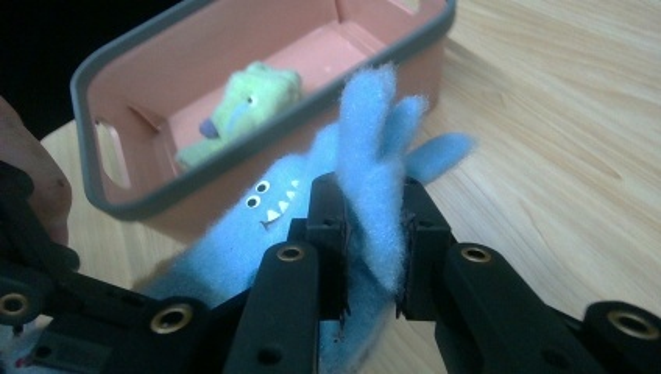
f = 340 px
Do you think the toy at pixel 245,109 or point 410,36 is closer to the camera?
Looking at the toy at pixel 245,109 and point 410,36, what sits nearer the lens is point 410,36.

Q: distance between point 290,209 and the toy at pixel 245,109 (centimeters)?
Between point 290,209 and the toy at pixel 245,109, the distance is 19.1cm.

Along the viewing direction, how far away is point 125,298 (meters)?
From the viewpoint of this photo, point 125,298 is 0.076m away.

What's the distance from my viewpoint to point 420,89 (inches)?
Relative to the camera, point 420,89 sits at a depth of 10.0in.

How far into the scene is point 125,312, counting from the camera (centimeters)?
Relative to the camera, point 125,312 sits at a depth of 7.5cm.

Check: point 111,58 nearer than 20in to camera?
yep

